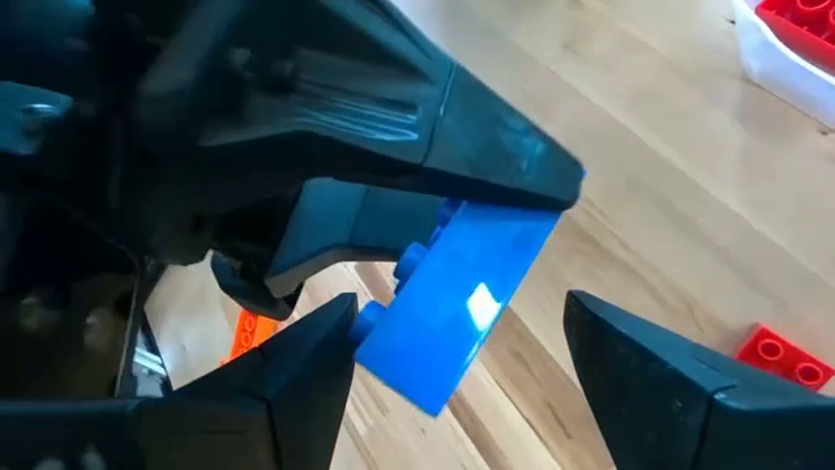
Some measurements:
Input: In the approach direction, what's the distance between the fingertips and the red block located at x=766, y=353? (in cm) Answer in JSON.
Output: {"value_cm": 7.9}
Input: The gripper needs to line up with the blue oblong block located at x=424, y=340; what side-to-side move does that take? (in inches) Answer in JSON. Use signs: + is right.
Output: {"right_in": -0.4}
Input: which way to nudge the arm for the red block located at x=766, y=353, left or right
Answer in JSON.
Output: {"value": "right"}
